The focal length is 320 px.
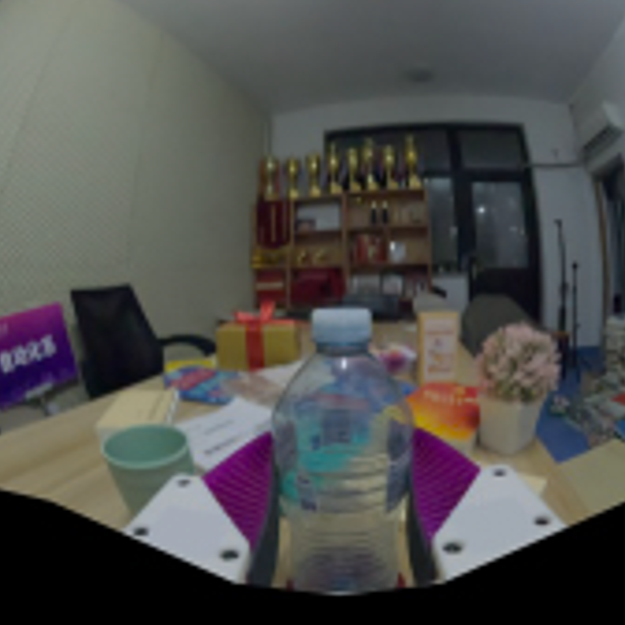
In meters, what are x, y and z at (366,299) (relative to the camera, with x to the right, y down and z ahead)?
(0.388, -0.094, 2.330)

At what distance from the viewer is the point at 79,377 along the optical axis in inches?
57.90

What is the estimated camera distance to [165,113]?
2008 mm

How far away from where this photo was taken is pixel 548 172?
8.929 feet

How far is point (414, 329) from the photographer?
1377 millimetres

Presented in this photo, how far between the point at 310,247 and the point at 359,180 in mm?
895

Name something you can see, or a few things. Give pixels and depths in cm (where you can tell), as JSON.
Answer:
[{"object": "cluttered table", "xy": [35, 463]}, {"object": "walls", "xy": [35, 165]}, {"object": "shelf", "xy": [344, 213], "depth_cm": 319.4}, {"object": "bottle", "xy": [340, 444], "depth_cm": 10.1}]

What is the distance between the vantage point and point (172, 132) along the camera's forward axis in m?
2.144

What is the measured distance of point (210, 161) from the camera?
2658 millimetres

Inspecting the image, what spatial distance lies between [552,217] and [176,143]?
3.859 m

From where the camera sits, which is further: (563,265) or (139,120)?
(563,265)

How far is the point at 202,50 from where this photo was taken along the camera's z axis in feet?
6.879

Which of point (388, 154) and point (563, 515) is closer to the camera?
point (563, 515)

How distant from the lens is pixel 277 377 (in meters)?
0.693

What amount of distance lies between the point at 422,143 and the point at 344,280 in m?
1.849

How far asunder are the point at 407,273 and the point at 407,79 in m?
2.173

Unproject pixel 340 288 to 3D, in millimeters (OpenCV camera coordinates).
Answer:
(280, -245, 3287)

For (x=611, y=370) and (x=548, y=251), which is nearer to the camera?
(x=611, y=370)
